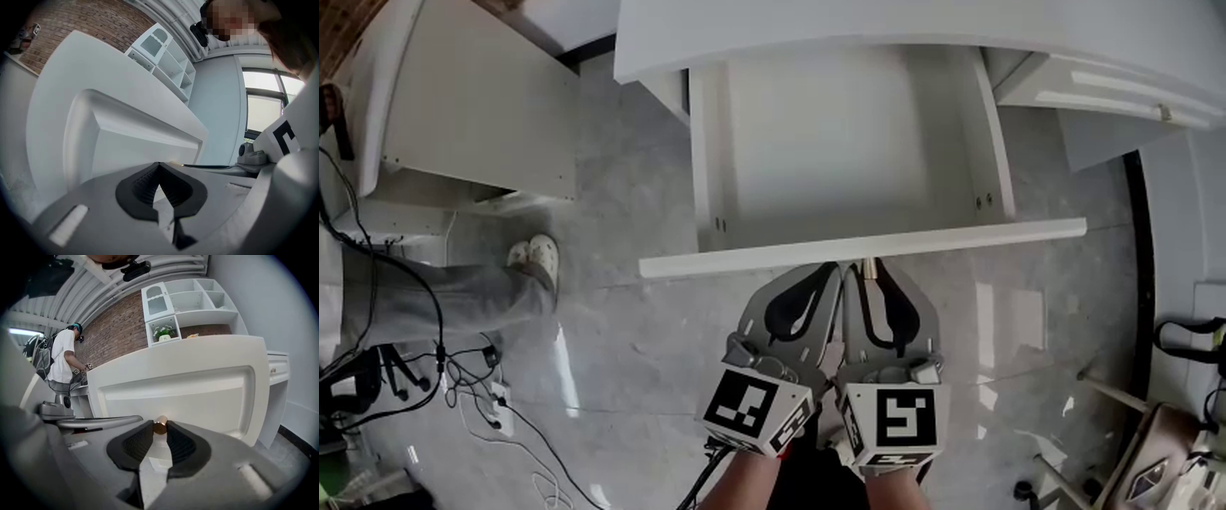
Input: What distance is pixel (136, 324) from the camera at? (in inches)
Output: 37.7
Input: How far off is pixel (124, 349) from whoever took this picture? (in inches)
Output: 41.1
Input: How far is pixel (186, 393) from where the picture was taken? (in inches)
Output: 4.0
